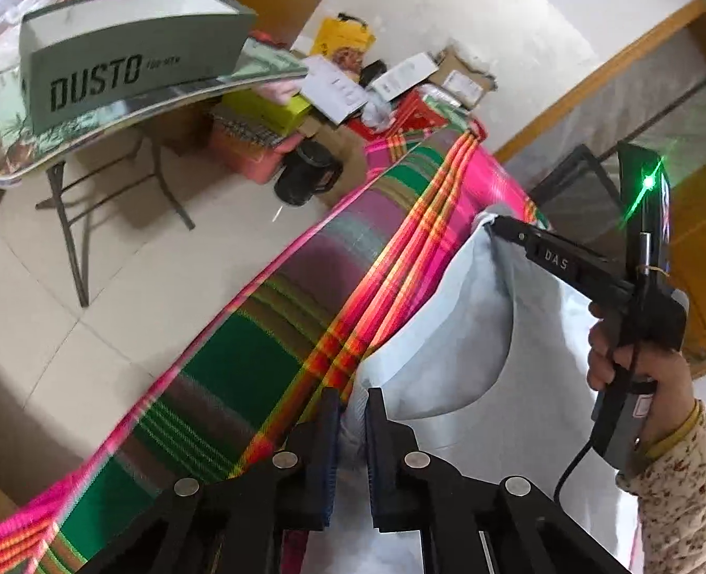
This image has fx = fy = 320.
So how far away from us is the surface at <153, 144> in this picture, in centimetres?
Around 70.6 cm.
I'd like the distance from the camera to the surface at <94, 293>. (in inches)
It's roughly 25.4 in from the lens.
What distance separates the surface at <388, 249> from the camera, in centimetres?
I'd estimate 19.1 cm.
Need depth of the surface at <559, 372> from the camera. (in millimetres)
That's 237 mm.
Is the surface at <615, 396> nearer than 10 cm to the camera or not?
No.
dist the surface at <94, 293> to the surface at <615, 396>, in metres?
Just about 0.987 m.
